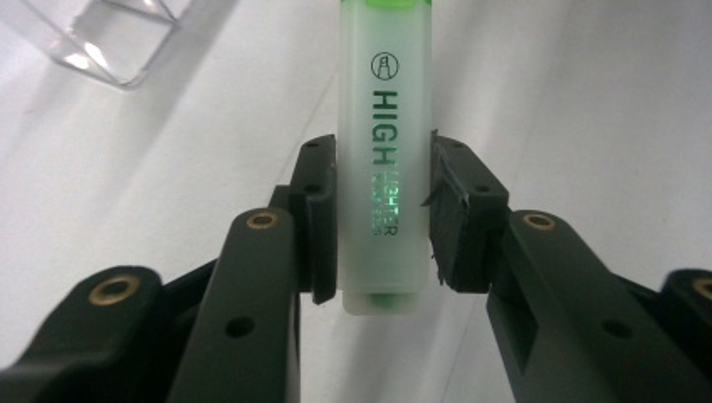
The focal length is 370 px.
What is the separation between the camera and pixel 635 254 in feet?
0.44

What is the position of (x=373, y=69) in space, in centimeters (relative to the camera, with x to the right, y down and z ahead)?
(0.4, -3.0, 8.3)

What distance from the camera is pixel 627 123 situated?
0.15 metres

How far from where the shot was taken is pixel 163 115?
0.573 feet

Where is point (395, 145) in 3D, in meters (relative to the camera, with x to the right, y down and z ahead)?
(0.009, -0.013, 0.084)

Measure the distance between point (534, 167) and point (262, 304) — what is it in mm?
132

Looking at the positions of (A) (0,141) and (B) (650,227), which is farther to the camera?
(A) (0,141)

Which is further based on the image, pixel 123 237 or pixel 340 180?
pixel 123 237

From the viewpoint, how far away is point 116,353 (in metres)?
0.05

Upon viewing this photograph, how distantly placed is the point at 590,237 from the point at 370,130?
10.7 cm

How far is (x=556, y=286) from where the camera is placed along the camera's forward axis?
58 millimetres

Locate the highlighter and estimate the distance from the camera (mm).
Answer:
[385,168], 83 mm

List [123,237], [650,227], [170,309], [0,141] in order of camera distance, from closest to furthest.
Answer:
[170,309], [650,227], [123,237], [0,141]

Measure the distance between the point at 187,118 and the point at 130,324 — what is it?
143 millimetres

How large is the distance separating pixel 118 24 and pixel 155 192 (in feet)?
0.34

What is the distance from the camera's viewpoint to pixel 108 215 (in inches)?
6.35

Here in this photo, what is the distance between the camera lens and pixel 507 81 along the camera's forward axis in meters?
0.16

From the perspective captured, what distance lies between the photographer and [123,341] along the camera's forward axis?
0.159 ft
